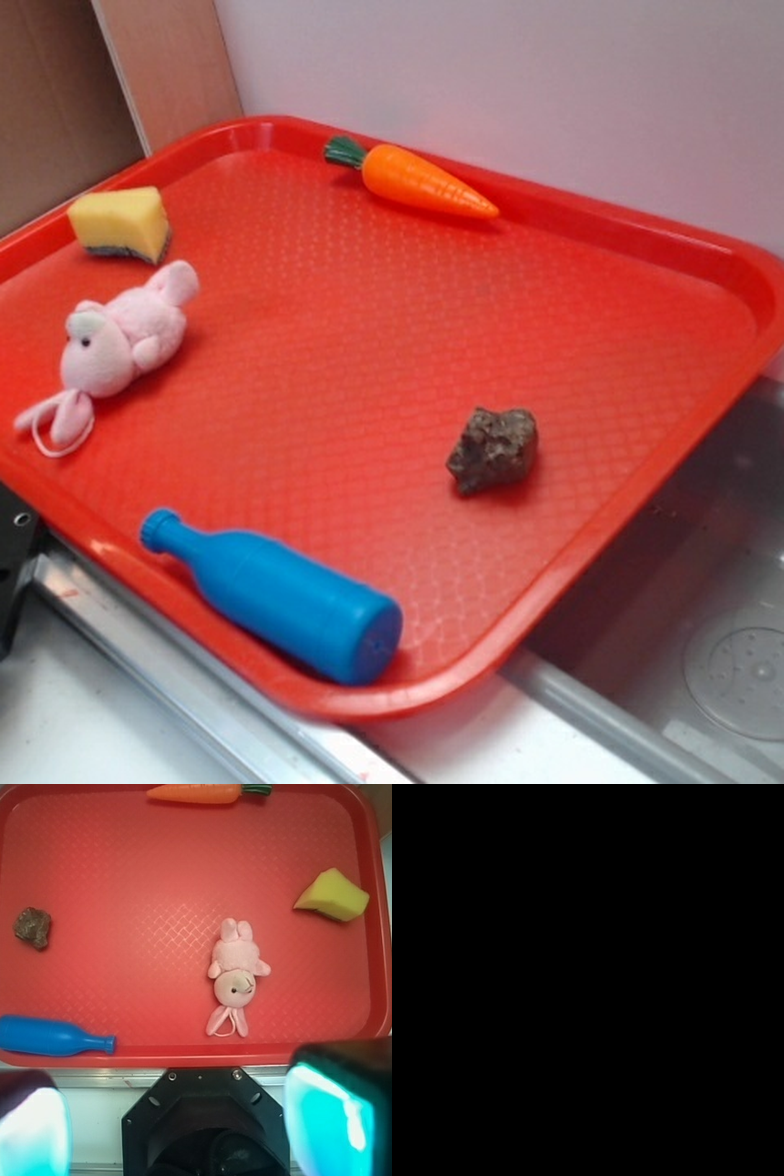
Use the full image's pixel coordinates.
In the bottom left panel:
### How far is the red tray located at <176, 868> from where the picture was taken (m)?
0.309 meters

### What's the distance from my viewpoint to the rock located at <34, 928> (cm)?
27.9 centimeters

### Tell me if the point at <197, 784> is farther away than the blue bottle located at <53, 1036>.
Yes

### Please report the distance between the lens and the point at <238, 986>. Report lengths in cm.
27.8 centimeters

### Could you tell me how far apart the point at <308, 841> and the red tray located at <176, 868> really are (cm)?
14.4 centimeters

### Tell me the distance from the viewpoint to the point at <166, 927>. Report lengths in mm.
302 millimeters

